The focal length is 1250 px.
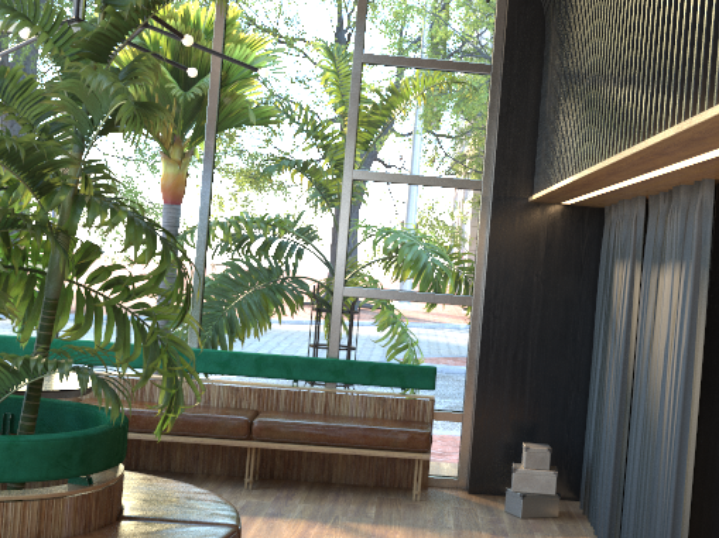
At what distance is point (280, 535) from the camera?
7.00 m

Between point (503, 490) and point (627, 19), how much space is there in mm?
4384

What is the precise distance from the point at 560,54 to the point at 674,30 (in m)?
3.56

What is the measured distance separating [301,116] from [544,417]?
268 cm

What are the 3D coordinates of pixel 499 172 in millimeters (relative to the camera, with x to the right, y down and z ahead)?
(955, -657, 8524)

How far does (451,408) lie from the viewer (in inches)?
346

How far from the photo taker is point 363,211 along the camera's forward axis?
28.9ft

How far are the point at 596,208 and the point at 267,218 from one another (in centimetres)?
228

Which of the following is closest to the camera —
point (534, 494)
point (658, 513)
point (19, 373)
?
point (19, 373)

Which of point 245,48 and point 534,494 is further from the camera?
point 245,48

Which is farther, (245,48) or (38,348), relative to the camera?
(245,48)

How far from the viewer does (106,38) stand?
5.21 m

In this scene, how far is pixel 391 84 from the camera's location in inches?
346

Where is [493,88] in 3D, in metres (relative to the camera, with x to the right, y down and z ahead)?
(0.93, -1.26, 8.69)

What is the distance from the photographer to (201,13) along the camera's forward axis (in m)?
8.84

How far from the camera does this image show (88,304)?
5.84 meters

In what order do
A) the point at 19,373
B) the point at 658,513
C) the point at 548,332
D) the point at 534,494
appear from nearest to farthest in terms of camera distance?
the point at 19,373 < the point at 658,513 < the point at 534,494 < the point at 548,332

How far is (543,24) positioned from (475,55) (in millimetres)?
541

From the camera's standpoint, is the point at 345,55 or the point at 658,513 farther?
the point at 345,55

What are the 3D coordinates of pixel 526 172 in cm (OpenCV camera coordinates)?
(114, -66, 852)

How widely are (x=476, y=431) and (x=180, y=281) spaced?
3786mm

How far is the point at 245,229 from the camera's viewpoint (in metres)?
8.84

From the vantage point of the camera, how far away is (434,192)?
8773 mm
